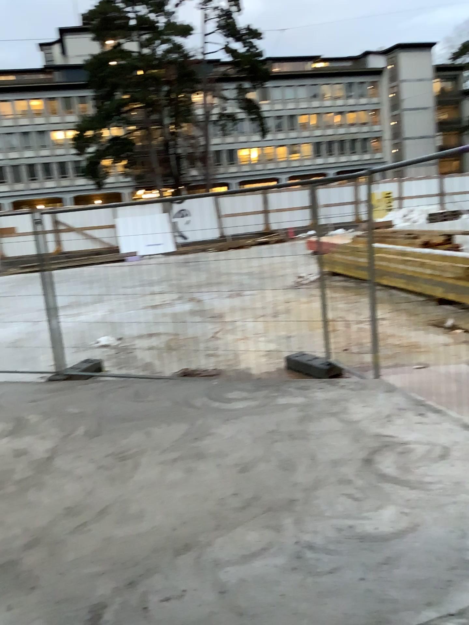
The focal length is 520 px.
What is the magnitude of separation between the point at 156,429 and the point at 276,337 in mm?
1563

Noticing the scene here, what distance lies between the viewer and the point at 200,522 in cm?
248

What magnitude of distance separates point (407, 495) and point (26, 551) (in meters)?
1.83

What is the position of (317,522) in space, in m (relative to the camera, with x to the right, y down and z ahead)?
(0.38, 0.99, 2.36)

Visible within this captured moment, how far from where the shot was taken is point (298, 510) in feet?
8.14

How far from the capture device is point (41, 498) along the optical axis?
9.78ft

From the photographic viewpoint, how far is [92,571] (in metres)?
2.20

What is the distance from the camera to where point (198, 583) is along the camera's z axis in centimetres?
205

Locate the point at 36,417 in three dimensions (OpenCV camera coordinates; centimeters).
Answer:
(-168, 95, 441)

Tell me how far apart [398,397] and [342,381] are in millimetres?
671

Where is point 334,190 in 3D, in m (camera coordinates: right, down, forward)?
(0.87, -0.99, 4.47)

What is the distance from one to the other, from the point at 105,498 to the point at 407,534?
5.25 ft

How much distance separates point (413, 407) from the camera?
11.7 feet

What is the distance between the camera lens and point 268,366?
4.82 meters

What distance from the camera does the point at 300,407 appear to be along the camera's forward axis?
3893 millimetres

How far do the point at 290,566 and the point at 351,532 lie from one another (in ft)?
1.10

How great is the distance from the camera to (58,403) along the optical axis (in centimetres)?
475

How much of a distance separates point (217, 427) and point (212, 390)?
2.93 ft
